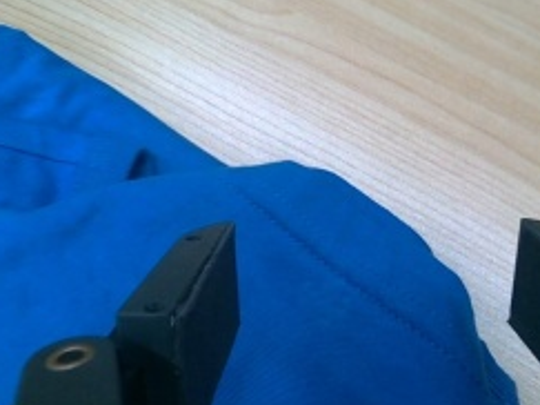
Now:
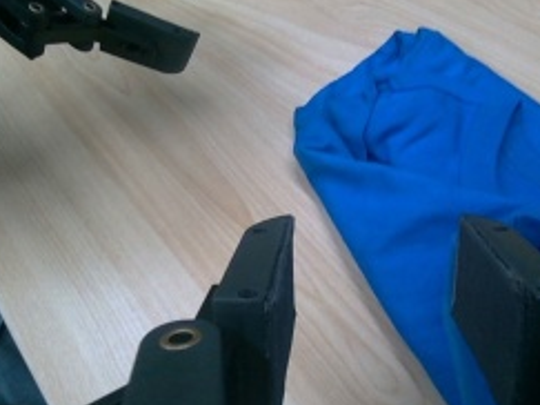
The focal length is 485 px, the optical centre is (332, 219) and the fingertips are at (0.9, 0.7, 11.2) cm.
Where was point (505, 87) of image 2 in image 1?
[139, 118]
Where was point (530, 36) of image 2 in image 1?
[195, 20]
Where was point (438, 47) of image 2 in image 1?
[15, 60]
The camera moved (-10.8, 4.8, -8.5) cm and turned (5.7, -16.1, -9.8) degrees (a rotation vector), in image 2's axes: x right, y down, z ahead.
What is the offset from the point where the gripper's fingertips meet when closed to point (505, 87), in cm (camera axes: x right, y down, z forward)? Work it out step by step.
In image 1: (139, 118)
Lens distortion: small
With the camera's turn undone = (139, 118) rotated by (-5.7, 16.1, 9.8) degrees = (300, 155)
Parallax in x = 300 - 505 = -205 px
Pixels from centre = 300 - 332 = -32 px
Depth = (focal length · move right - pixels from centre · move ahead) / parallax = (485 · (-10.8) - (-32) · (-8.5)) / (-205) = (-5238 - 272) / (-205) = -5510 / (-205) = 26.9 cm
Right of the camera = (x - centre x) · depth / focal length = (505 - 332) · 26.9 / 485 = 9.6 cm
Down from the camera = (y - centre y) · depth / focal length = (87 - 219) · 26.9 / 485 = -7.3 cm
Offset = (right, down, depth) - fingertips = (9.6, -7.3, 26.9) - (0.9, 0.7, 11.2) = (8.7, -8.0, 15.7) cm
Would closing now pinch that exact spot? no
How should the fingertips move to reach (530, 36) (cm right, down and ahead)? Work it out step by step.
In image 1: (195, 20)
Lens distortion: small
With the camera's turn undone = (195, 20) rotated by (-5.7, 16.1, 9.8) degrees = (366, 71)
Parallax in x = 366 - 530 = -164 px
Pixels from centre = 366 - 332 = 34 px
Depth = (focal length · move right - pixels from centre · move ahead) / parallax = (485 · (-10.8) - 34 · (-8.5)) / (-164) = (-5238 - (-289)) / (-164) = -4949 / (-164) = 30.2 cm
Right of the camera = (x - centre x) · depth / focal length = (530 - 332) · 30.2 / 485 = 12.3 cm
Down from the camera = (y - centre y) · depth / focal length = (36 - 219) · 30.2 / 485 = -11.4 cm
Offset = (right, down, depth) - fingertips = (12.3, -11.4, 30.2) - (0.9, 0.7, 11.2) = (11.4, -12.1, 19.0) cm
Would closing now pinch that exact spot? no
